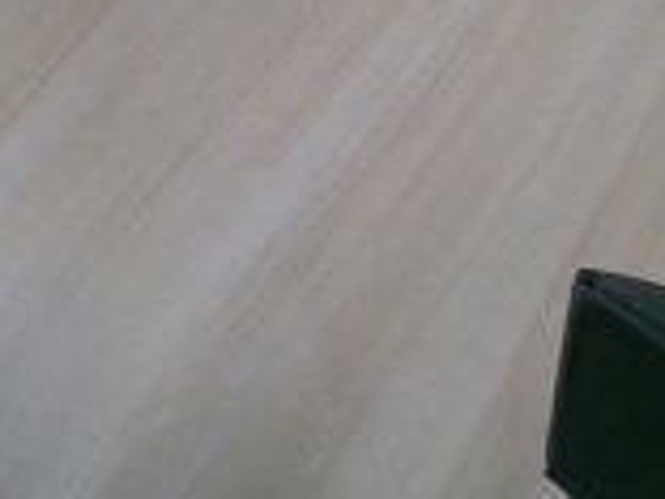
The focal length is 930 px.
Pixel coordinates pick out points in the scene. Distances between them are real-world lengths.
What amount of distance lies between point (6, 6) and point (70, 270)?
0.047m

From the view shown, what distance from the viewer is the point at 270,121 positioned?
0.150m

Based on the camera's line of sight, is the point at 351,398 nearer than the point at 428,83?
Yes

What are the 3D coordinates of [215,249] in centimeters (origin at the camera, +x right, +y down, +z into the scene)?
(-1.8, 0.0, 14.1)

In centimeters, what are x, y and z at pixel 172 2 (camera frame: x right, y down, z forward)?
(-2.7, -4.1, 15.4)

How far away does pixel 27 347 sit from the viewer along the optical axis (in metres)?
0.128

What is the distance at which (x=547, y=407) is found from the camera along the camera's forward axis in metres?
0.145

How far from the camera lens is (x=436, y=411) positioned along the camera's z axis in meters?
0.141

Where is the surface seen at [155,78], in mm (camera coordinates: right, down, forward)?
(-29, -28, 148)

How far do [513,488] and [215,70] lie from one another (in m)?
0.078

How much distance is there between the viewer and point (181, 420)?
5.15 inches

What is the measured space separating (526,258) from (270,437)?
49 millimetres

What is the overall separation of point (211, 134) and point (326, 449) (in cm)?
5.2

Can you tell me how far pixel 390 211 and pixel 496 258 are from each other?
0.058ft

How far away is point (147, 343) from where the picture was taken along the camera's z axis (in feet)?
0.437

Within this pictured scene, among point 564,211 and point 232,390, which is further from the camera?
point 564,211

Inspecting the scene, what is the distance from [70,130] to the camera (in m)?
0.141

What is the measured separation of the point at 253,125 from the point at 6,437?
62mm

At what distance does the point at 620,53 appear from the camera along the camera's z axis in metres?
0.171

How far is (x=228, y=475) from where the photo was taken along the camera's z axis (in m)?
0.130
